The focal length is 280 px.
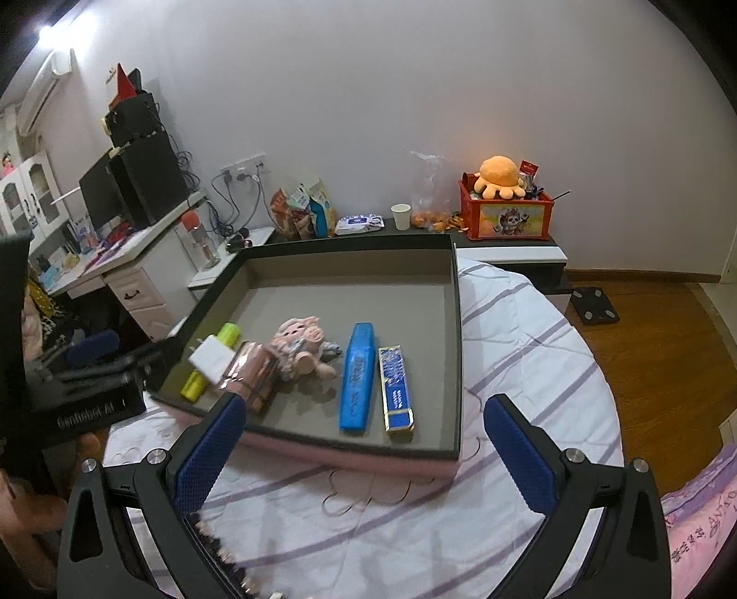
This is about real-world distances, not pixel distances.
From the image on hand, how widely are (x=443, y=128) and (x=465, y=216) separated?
355 mm

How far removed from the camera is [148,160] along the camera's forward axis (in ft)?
2.548

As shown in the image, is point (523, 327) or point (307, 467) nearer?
point (307, 467)

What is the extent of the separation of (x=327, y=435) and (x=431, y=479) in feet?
0.296

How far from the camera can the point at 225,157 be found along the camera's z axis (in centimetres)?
101.4

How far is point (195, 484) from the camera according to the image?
6.3cm

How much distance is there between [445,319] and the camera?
0.281 meters

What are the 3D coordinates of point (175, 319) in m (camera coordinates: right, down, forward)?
(-0.762, 0.015, 0.974)

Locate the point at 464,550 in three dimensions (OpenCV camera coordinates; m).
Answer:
(0.067, 0.155, 0.131)

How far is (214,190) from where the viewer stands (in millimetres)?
1115

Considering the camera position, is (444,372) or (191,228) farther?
(191,228)

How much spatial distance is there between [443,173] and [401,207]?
0.738ft

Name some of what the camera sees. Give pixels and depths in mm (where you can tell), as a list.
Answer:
- shallow dark-rimmed tray (456, 323)
- shiny pink box (251, 373): 227 mm
- blue case (357, 383): 230 mm
- yellow-green highlighter (195, 385): 261 mm
- blue-and-gold box (396, 390): 218 mm
- small doll (300, 346): 229 mm

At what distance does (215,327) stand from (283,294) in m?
0.099

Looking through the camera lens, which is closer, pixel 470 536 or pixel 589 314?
pixel 470 536

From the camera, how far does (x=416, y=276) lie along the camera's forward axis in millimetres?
328

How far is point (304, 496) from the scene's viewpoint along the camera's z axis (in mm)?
181

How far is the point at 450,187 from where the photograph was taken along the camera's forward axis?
1.024 meters
